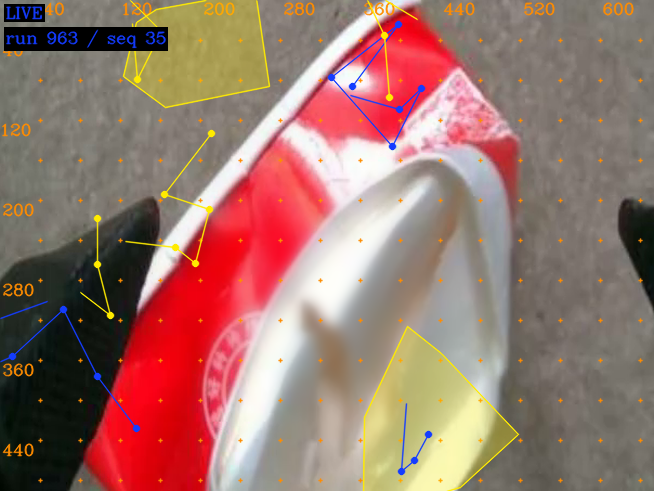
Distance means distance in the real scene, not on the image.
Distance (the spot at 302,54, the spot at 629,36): 121 mm.
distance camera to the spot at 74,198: 188 mm.
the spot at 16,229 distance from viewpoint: 187 mm.
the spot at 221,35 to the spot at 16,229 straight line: 88 mm.
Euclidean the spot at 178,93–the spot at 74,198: 45 mm.
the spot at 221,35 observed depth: 196 mm.
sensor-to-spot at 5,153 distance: 192 mm.
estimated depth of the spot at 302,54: 193 mm.
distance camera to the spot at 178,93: 193 mm.
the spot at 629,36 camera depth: 189 mm.
